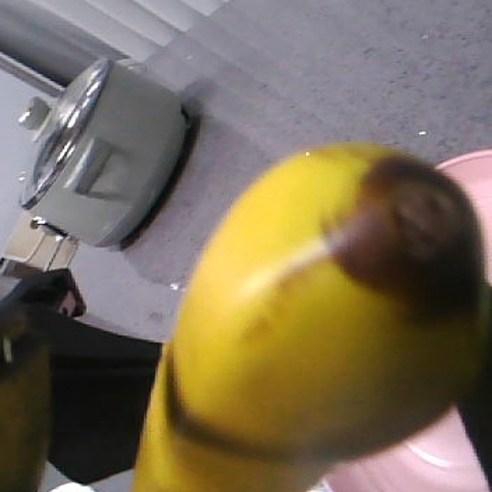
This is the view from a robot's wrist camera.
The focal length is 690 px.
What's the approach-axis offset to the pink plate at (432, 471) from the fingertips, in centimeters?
15.9 centimeters
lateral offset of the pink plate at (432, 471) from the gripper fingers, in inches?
3.6 inches to the right
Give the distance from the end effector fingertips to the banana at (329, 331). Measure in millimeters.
44 millimeters
